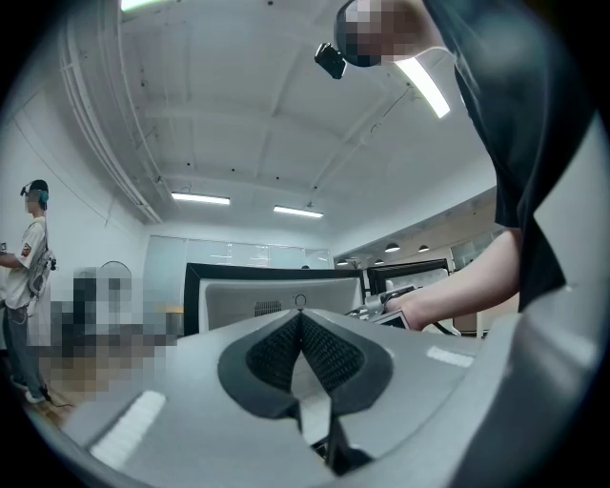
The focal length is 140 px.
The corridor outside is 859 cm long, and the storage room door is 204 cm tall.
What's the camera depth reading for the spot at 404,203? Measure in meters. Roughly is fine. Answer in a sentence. The z-distance from the camera to the spot at 404,203 is 3.4 meters.
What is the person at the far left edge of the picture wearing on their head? The person is wearing a dark cap.
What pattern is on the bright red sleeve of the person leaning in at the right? The sleeve isn't red; it's dark, nearly black.
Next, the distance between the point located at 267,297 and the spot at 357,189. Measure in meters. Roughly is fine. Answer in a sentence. From the point located at 267,297 to the spot at 357,189 it is 4.5 meters.
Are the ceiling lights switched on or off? Switched on
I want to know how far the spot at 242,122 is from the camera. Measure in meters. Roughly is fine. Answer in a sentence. Measured from the camera, the spot at 242,122 is 2.1 meters away.
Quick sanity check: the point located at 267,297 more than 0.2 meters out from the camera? yes
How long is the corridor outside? The corridor outside is 859 cm long.
